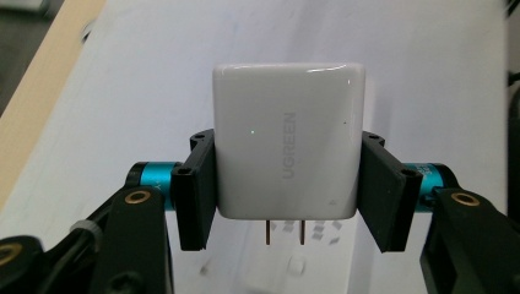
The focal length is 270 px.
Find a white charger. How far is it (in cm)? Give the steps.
Position in the image: (287, 105)
Edges: (288, 64), (288, 219)
Size in pixels = 219 − 64 = 155 px
True size ≈ 5.4 cm
Depth = focal length × true size / size in pixels = 270 × 5.4 / 155 = 9.4 cm
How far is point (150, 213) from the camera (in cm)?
6.5
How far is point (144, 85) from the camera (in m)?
0.324
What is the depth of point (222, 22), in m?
0.339
